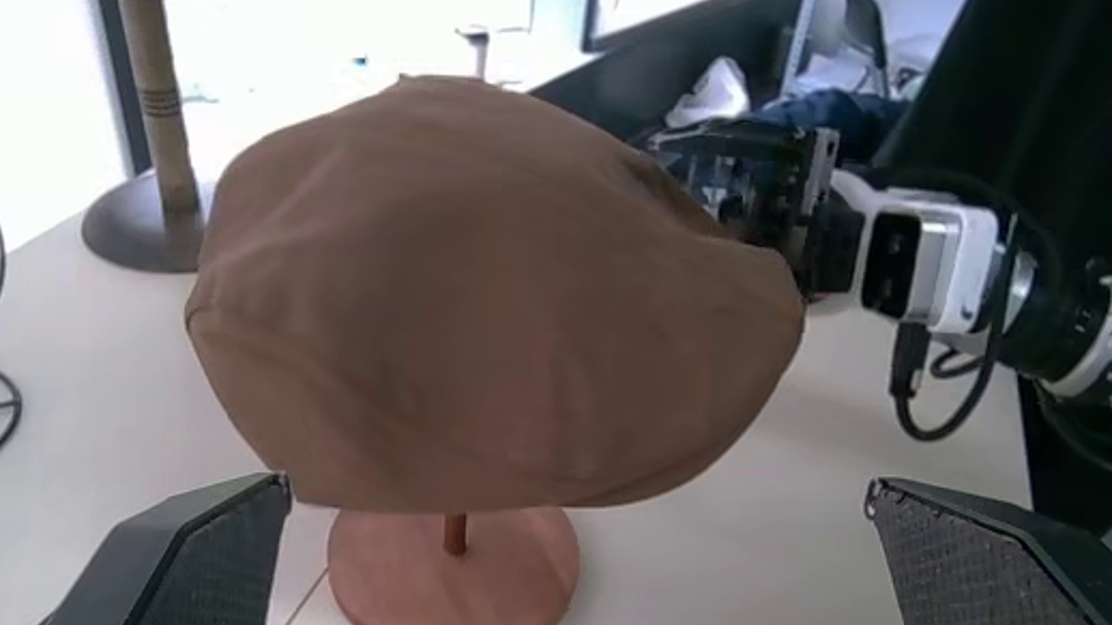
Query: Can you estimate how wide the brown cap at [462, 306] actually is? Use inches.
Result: Around 8.2 in, I'd say.
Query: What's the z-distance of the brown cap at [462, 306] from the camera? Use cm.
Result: It's roughly 27.1 cm from the lens.
